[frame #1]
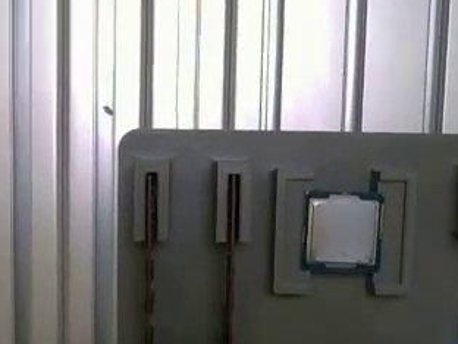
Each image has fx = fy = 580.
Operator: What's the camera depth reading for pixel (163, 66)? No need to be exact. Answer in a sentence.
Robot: I'd say 0.28 m.
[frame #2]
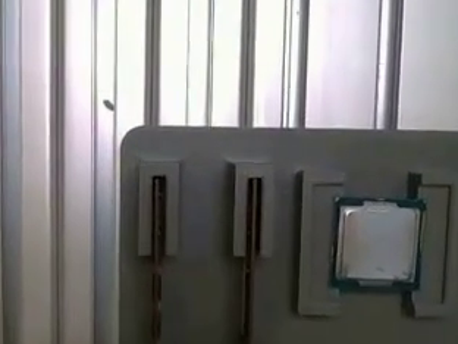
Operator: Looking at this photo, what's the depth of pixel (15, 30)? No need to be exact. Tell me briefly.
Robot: About 0.24 m from the camera.
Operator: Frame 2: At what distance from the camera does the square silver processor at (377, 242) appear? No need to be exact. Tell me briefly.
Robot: Around 0.24 m.
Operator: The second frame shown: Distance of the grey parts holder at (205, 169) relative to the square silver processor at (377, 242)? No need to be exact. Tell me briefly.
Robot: 0.07 m or so.
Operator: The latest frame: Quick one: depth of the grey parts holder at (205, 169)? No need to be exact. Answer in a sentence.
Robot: The depth is 0.24 m.
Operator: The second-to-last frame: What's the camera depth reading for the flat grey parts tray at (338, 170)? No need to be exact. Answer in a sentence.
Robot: Its depth is about 0.28 m.
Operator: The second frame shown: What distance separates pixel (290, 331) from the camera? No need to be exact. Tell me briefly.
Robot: Approximately 0.24 m.
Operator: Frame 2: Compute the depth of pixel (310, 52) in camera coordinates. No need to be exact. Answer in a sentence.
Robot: The camera is 0.25 m from pixel (310, 52).
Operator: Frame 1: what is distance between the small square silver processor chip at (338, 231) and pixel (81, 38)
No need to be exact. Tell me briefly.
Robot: Close to 0.15 m.
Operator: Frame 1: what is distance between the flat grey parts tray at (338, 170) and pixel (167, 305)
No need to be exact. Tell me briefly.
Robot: Just about 0.10 m.
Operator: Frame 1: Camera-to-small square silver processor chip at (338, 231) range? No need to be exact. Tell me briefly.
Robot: About 0.27 m.
